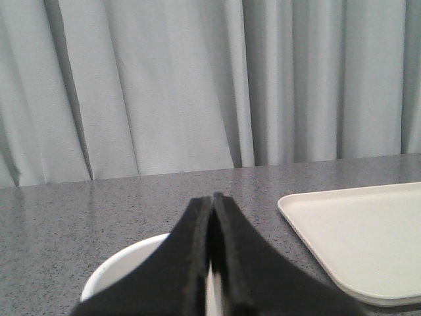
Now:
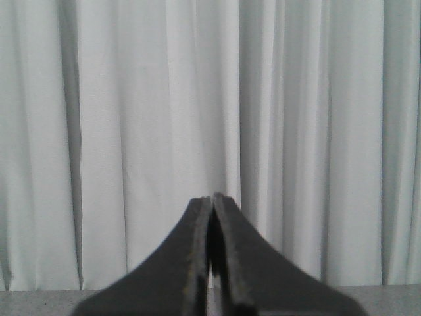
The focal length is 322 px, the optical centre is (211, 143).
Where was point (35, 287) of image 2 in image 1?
[45, 180]
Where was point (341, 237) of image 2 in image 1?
[358, 110]
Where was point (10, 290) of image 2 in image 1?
[20, 186]
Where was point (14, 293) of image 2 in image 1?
[25, 188]
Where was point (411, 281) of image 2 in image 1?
out of view
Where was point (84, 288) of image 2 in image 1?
[94, 178]
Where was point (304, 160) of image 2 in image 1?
[317, 27]
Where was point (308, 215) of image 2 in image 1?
[322, 89]
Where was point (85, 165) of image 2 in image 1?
[72, 49]
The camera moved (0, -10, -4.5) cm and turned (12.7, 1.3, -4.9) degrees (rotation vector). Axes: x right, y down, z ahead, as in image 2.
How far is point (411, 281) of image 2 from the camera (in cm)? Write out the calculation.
Match in image 1: out of view, so can't triangulate
Estimated depth ≈ 71.8 cm
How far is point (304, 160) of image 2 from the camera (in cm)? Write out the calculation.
Match in image 1: (317, 27)
Lens distortion: small
Without the rotation = (317, 27) rotated by (-12.7, -1.3, 4.9) degrees = (310, 112)
Parallax in y = 112 - 160 = -48 px
Pixels from centre = 112 - 143 = -31 px
Depth = (focal length × move down - pixels from centre × move ahead) / parallax = (322 × (-10) - (-31) × (-4.5)) / (-48) = (-3220 - 139.5) / (-48) = -3359.5 / (-48) = 70.0 cm
